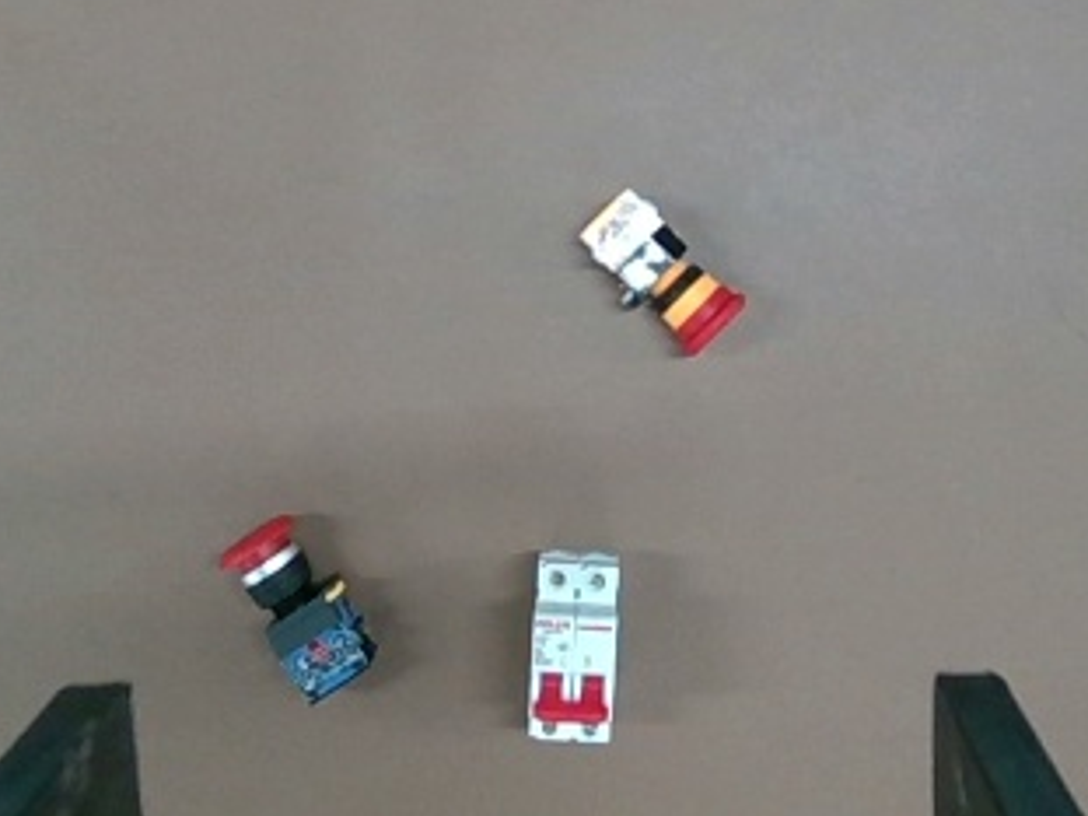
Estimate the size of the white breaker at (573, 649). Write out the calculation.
True span ≈ 7.6 cm
Endpoints: (569, 741), (579, 556)
Span in the image = √((579 - 569)² + (741 - 556)²) = 185 px
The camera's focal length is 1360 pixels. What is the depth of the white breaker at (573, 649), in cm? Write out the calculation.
Distance from the camera = focal length × true span / span in the image = 1360 × 7.6 / 185 = 55.9 cm
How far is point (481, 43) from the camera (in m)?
0.643
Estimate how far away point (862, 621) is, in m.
0.632
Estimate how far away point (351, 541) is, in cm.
63.1
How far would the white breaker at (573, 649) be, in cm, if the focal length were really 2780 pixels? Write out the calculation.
Distance from the camera = focal length × true span / span in the image = 2780 × 7.6 / 185 = 114.2 cm
